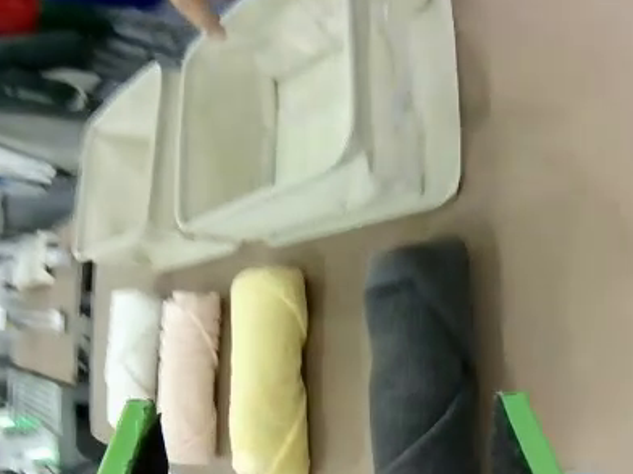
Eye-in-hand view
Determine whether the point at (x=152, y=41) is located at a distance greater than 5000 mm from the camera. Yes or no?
no

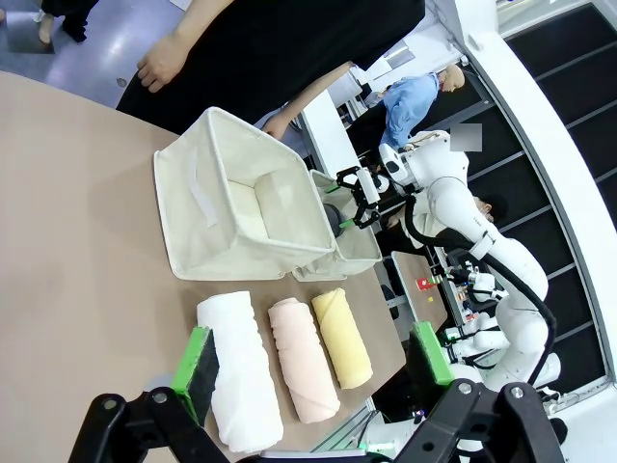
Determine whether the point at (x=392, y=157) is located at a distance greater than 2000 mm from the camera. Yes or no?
no

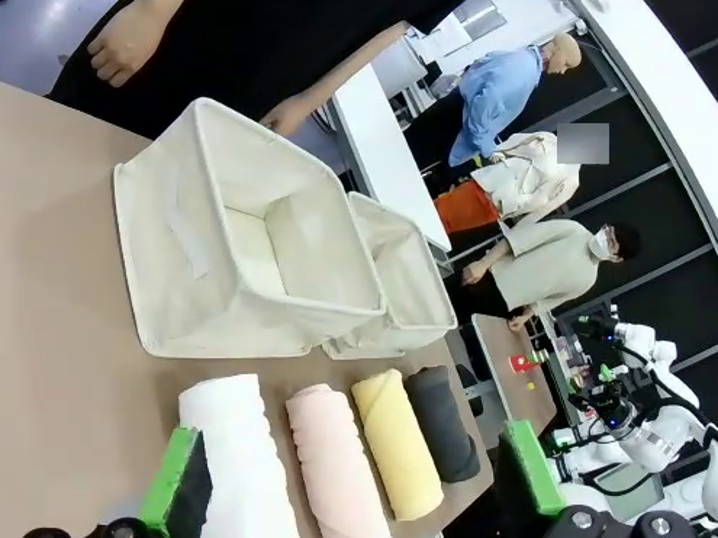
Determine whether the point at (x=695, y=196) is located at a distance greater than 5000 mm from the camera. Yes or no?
no

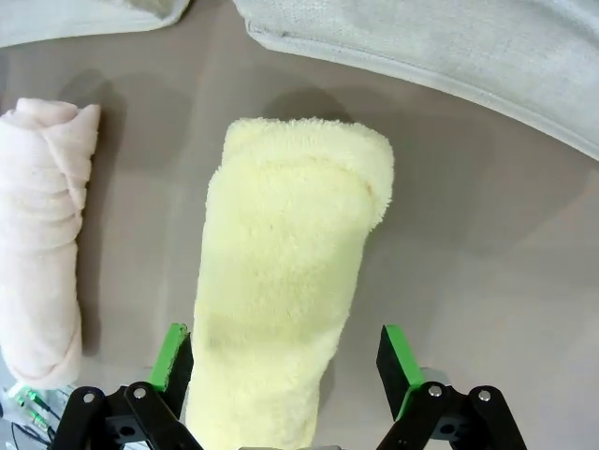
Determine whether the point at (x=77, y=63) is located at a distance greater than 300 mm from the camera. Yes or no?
no

